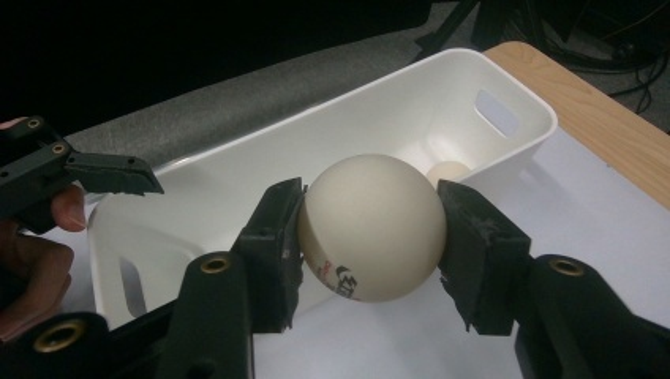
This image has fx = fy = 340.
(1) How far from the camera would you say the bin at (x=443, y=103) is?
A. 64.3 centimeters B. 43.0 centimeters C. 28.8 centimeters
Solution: C
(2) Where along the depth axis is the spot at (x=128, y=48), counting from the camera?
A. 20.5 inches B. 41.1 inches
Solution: B
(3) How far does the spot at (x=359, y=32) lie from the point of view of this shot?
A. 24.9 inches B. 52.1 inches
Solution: B
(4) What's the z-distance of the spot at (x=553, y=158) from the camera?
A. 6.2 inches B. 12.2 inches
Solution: B
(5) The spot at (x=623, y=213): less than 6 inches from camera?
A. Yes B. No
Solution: B
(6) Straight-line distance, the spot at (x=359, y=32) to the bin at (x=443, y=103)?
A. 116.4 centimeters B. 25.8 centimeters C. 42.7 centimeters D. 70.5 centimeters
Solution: A
